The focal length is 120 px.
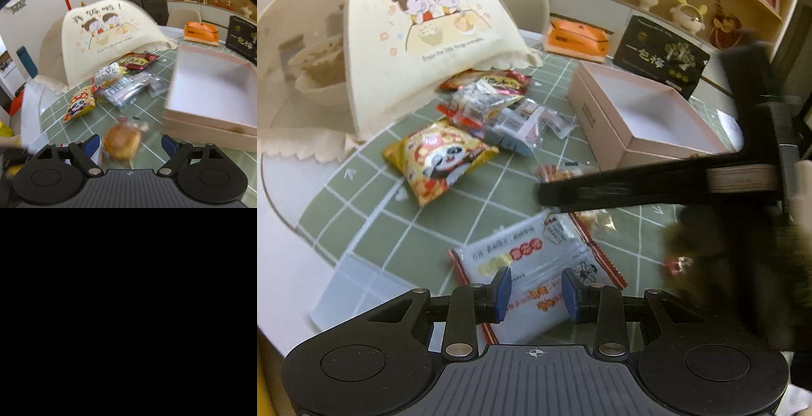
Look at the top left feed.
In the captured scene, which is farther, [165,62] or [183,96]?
[165,62]

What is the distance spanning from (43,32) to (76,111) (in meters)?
1.611

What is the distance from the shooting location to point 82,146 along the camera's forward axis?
0.089 meters

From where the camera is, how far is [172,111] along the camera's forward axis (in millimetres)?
133

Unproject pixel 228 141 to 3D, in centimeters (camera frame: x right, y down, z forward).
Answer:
(14.3, 4.9, 12.7)

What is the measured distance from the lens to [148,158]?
0.165 meters

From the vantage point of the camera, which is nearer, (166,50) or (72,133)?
(72,133)

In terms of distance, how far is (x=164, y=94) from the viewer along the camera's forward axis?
9.36 inches

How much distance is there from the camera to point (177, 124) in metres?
0.144

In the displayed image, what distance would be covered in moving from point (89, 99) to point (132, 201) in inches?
8.28

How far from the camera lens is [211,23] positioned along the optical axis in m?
0.755

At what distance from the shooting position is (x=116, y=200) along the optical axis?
0.037 m

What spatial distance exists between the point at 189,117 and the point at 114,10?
1.341 feet

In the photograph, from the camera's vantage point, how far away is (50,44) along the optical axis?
1.157ft

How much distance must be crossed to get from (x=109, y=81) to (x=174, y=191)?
221 millimetres

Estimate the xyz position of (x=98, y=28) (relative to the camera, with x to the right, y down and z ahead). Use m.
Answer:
(-0.097, -0.250, 0.302)

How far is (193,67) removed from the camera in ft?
0.817

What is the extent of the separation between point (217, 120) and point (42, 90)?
1.765 ft

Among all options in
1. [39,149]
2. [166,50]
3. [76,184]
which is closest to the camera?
[76,184]

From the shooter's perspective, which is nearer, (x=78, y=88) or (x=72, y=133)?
(x=72, y=133)

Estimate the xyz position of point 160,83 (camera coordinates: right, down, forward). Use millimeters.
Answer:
(68, -56, 259)

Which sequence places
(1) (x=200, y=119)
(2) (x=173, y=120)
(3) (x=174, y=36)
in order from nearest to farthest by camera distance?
(1) (x=200, y=119), (2) (x=173, y=120), (3) (x=174, y=36)

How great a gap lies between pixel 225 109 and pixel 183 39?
368mm
